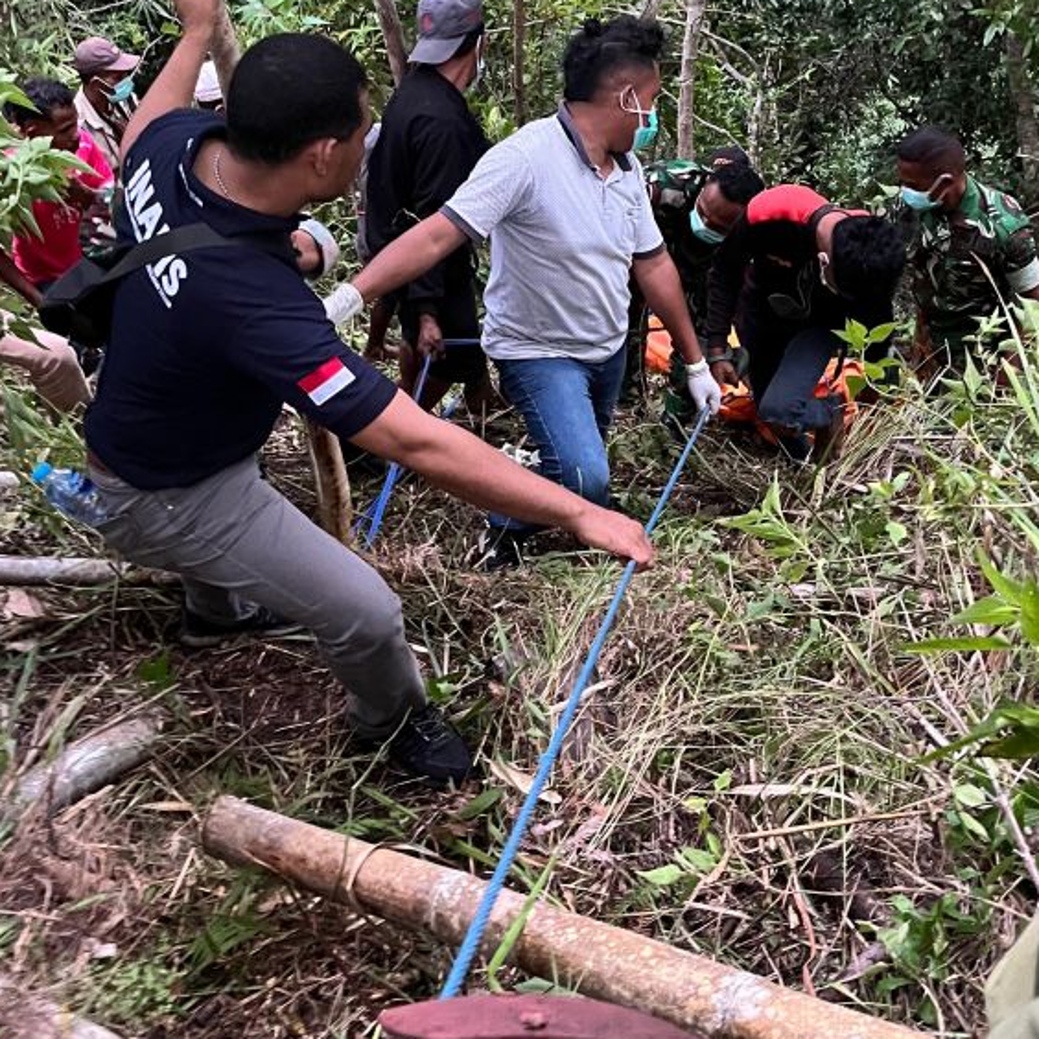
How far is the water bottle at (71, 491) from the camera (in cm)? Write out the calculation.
Endpoints: (33, 468), (102, 515)
Actual size ≈ 24.2 cm
Apparent size = √((102 - 33)² + (515 - 468)²) = 83 px
Focal length ≈ 1230 px
Depth = focal length · actual size / apparent size = 1230 · 24.2 / 83 = 358.6 cm
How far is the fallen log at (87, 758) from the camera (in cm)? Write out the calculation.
Endpoints: (12, 810), (163, 717)
Actual size ≈ 41.2 cm
Apparent size = √((163 - 12)² + (810 - 717)²) = 177 px
Depth = focal length · actual size / apparent size = 1230 · 41.2 / 177 = 286.3 cm
